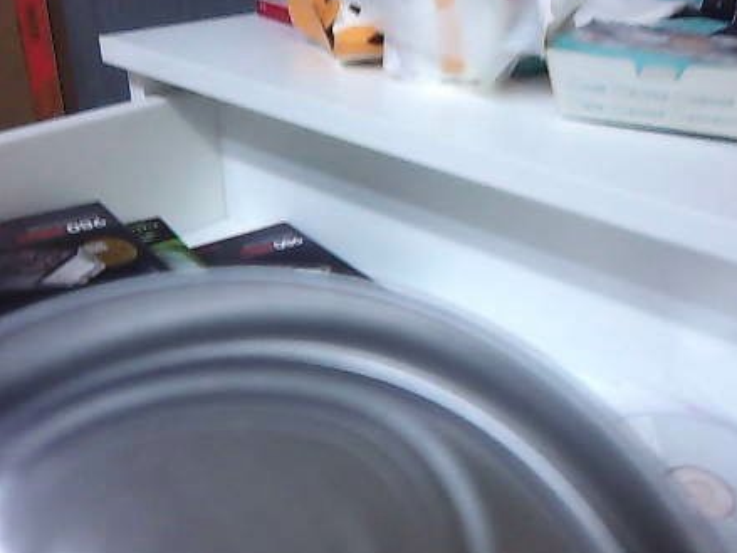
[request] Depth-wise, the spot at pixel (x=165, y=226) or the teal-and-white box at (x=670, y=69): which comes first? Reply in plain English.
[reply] Should be the teal-and-white box at (x=670, y=69).
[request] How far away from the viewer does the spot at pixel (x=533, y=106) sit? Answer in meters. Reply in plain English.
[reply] It's roughly 0.463 metres from the lens.
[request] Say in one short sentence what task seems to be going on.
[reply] A round grey metallic object seems to be being put into or taken out of an open white drawer.
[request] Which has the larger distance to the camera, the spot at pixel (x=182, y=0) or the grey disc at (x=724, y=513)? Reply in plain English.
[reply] The spot at pixel (x=182, y=0).
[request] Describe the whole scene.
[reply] A large, round grey metallic object with raised rings fills the foreground, in front of an open white drawer holding dark boxes. Above the drawer is a white surface with a teal-and-white box, a whitish package and some orange and red items. The picture is somewhat blurry.
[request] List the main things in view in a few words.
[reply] Round grey metallic object, white drawer, dark boxes, teal-and-white box, whitish package, orange item
